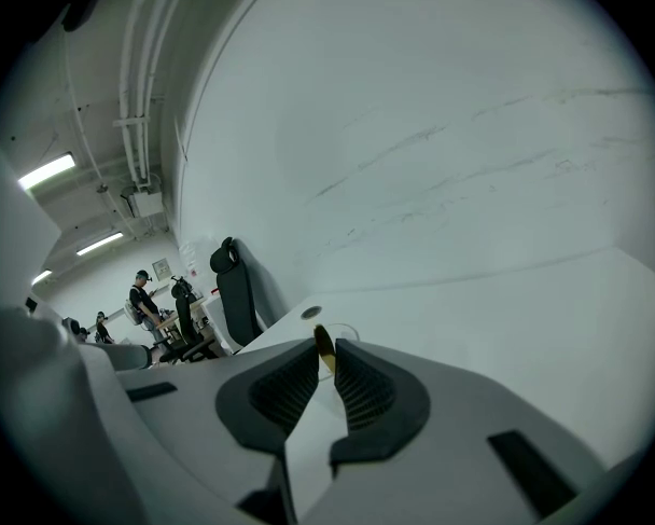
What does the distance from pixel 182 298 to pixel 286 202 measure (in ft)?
6.860

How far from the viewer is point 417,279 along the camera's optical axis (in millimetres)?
366

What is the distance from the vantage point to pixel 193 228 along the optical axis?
161.4 centimetres

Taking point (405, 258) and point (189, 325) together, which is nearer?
point (405, 258)

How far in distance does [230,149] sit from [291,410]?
932mm

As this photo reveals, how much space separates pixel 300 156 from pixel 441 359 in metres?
0.556

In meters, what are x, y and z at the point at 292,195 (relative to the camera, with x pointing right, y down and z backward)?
(-0.114, -0.216, -0.501)

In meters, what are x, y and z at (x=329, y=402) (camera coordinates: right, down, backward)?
(0.001, 0.190, -0.182)

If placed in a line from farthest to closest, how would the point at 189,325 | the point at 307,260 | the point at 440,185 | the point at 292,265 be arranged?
the point at 189,325, the point at 292,265, the point at 307,260, the point at 440,185

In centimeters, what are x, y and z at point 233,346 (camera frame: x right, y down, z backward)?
(-73.6, 65.2, -109.4)

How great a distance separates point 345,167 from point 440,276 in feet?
1.126

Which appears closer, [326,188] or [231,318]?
[326,188]

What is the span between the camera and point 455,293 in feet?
0.893

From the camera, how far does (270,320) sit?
1.065m

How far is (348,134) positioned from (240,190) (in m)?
0.578

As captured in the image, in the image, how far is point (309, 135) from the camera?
1.238ft

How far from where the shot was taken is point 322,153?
0.381 m

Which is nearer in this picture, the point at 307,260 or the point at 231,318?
the point at 307,260

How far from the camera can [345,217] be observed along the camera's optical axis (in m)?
0.422

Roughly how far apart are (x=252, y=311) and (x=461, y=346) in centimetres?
84.7

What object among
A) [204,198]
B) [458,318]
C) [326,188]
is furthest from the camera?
[204,198]

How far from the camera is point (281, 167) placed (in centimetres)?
48.2

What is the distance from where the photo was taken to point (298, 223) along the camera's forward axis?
535 mm
